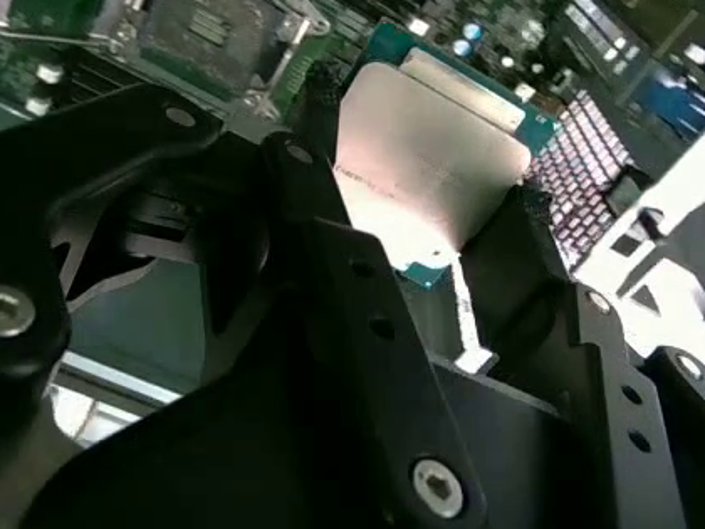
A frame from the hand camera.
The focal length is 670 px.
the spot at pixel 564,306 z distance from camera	117 mm
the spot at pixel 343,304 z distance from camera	79 mm
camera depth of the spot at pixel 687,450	100 mm
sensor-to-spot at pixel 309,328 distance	81 mm
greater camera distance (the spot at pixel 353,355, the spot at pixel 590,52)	the spot at pixel 590,52
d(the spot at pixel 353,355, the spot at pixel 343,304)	8 mm
